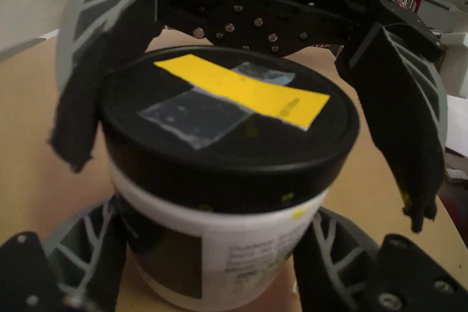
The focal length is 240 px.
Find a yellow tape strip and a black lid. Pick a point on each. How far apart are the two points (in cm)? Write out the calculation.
Yellow tape strip: at (291, 105), depth ≈ 6.8 cm
Black lid: at (267, 165), depth ≈ 5.0 cm
Difference in the image plane ≈ 1.9 cm
Depth difference = 6.8 - 5.0 = 1.8 cm
Distance = √(difference in the image plane² + depth difference²) = √(1.9² + 1.8²) = 2.6 cm
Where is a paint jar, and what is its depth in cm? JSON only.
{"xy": [223, 184], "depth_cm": 5.1}
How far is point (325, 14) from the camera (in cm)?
11.5
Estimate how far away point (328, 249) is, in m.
0.072
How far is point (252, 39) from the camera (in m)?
0.135
